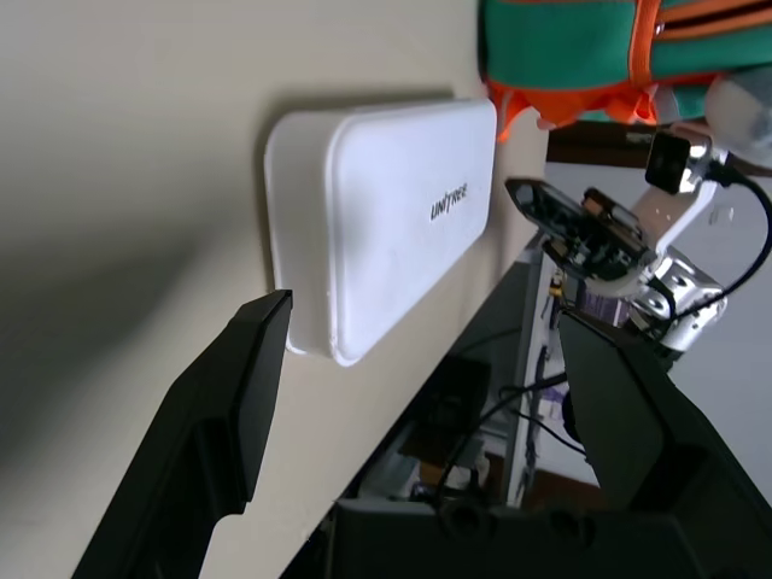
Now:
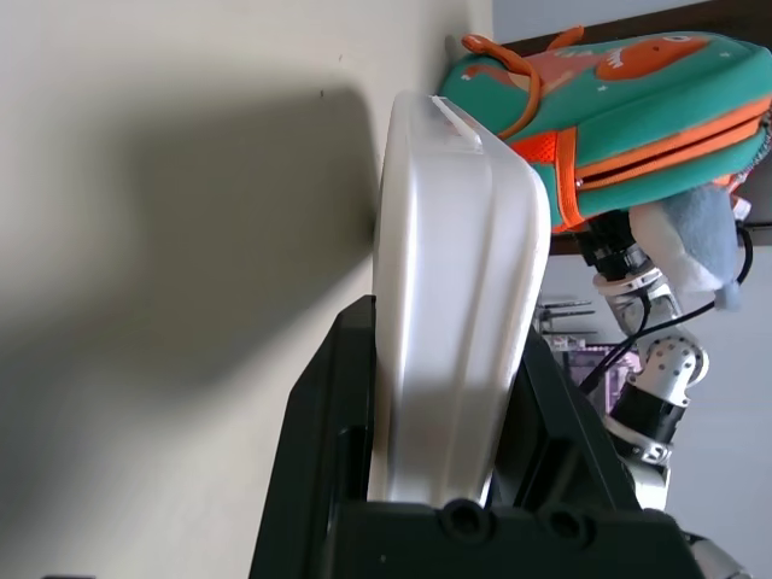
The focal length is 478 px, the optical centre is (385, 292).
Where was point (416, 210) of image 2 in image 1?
moved
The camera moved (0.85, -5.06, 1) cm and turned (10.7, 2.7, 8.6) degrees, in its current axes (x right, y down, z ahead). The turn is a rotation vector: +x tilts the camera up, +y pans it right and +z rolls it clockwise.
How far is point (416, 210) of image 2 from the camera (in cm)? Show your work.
In image 1: it moved, so can't triangulate
Depth by eye ≈ 7.9 cm
